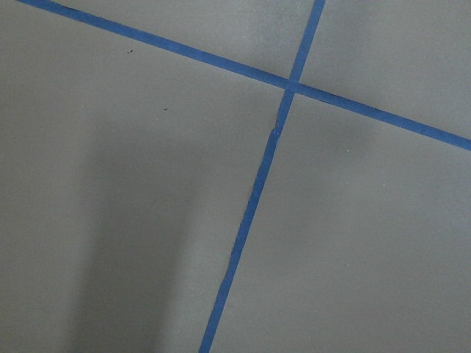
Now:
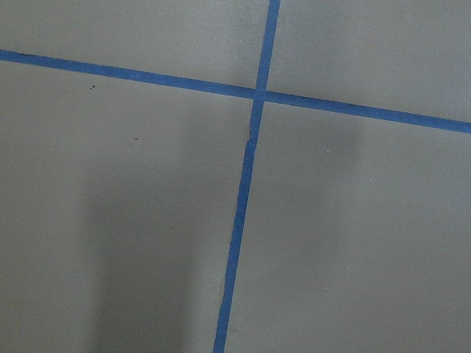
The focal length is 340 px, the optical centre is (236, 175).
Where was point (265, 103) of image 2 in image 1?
[295, 94]
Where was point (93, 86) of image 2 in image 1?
[131, 50]
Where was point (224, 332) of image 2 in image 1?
[222, 305]
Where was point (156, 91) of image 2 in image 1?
[192, 66]
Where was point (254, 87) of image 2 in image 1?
[287, 77]
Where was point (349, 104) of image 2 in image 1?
[375, 108]
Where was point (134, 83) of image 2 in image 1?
[171, 54]
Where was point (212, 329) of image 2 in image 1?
[210, 301]
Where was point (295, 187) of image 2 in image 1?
[310, 180]
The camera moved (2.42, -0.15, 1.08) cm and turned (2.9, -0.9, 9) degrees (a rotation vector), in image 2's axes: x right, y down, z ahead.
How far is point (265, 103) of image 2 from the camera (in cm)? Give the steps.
In image 1: (295, 94)
Lens distortion: small
Corrected for the turn = (295, 94) rotated by (-2.9, 0.9, -9) degrees = (288, 103)
Disparity in x = 288 − 265 = 23 px
Pixels from centre = 288 − 236 = 52 px
Depth = (focal length × move right − pixels from centre × move ahead) / disparity = (340 × 2.42 − 52 × 1.08) / 23 = (822.8 − 56.16) / 23 = 766.64 / 23 = 33.3 cm
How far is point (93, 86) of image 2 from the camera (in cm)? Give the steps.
In image 1: (131, 50)
Lens distortion: small
Corrected for the turn = (131, 50) rotated by (-2.9, 0.9, -9) degrees = (122, 87)
Disparity in x = 122 − 93 = 29 px
Pixels from centre = 122 − 236 = -114 px
Depth = (focal length × move right − pixels from centre × move ahead) / disparity = (340 × 2.42 − (-114) × 1.08) / 29 = (822.8 − (-123.12)) / 29 = 945.92 / 29 = 32.6 cm
